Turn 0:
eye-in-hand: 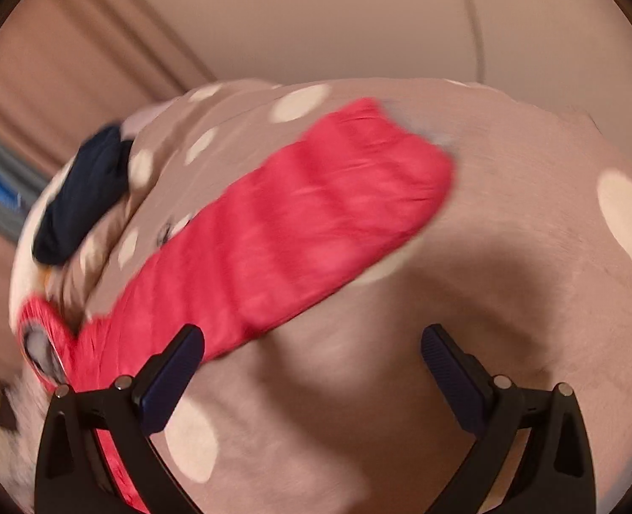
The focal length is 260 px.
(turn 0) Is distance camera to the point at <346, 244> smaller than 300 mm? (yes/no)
yes
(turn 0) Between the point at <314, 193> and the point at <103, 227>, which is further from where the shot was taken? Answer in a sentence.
From the camera's viewpoint, the farther of the point at <103, 227> and the point at <314, 193> is the point at <103, 227>.
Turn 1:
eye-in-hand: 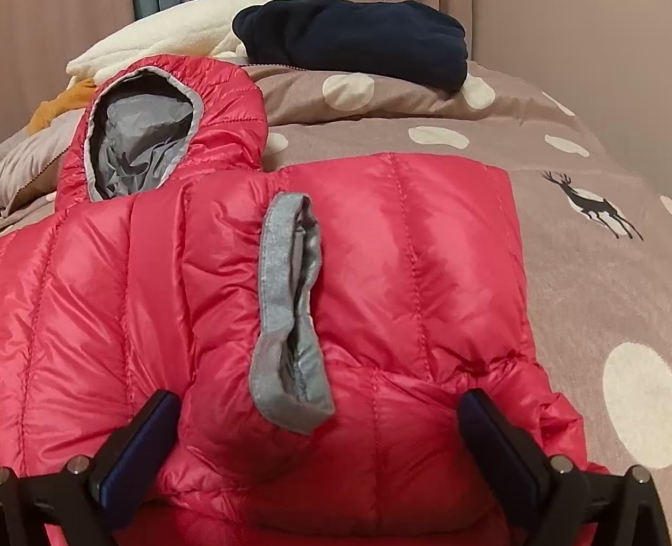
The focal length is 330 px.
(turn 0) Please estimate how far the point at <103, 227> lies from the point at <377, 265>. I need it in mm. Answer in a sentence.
From the point at <103, 227> to the point at <377, 265> it is 464 mm.
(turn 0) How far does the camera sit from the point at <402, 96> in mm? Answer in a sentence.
From the lens, the point at <402, 96> is about 182 mm away.
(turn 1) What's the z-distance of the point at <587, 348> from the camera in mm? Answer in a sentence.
Relative to the camera, the point at <587, 348> sits at a depth of 122 mm.
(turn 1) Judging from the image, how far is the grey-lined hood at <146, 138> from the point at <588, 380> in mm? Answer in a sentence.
Going straight from the grey-lined hood at <146, 138> to the point at <588, 380> covers 350 mm.
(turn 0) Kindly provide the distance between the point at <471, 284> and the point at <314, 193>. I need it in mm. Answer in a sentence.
In the real scene, the point at <471, 284> and the point at <314, 193> are separated by 98 mm, point to point.
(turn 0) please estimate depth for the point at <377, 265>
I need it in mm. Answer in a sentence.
The distance from the camera to the point at <377, 265> is 133 mm.
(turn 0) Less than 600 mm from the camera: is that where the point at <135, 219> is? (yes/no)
yes
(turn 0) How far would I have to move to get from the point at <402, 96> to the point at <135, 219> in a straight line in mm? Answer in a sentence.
The distance separating the point at <402, 96> and the point at <135, 219> is roughly 422 mm.
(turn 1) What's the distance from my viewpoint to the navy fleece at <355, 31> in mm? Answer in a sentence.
The camera sees the navy fleece at <355, 31> at a depth of 338 mm.
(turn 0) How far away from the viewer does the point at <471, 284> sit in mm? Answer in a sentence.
The z-distance from the camera to the point at <471, 284> is 106 mm.
